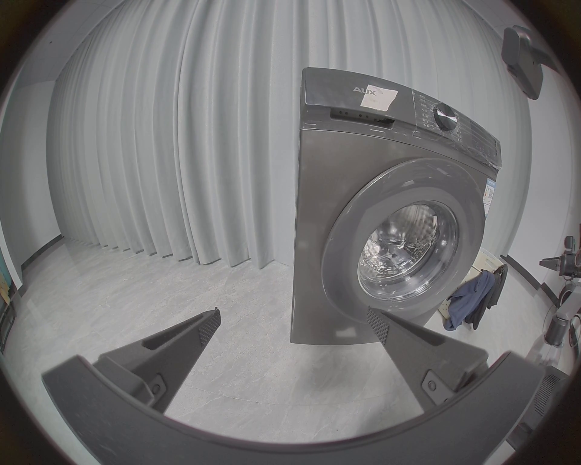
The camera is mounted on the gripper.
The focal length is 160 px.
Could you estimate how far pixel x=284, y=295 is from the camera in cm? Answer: 81.2 cm
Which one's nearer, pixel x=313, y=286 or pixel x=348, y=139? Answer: pixel x=348, y=139
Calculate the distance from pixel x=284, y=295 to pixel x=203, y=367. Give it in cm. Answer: 51.2 cm
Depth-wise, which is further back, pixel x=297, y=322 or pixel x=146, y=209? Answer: pixel x=146, y=209
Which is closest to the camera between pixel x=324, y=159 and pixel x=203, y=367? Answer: pixel x=324, y=159
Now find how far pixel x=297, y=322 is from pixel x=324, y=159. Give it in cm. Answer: 48.1 cm
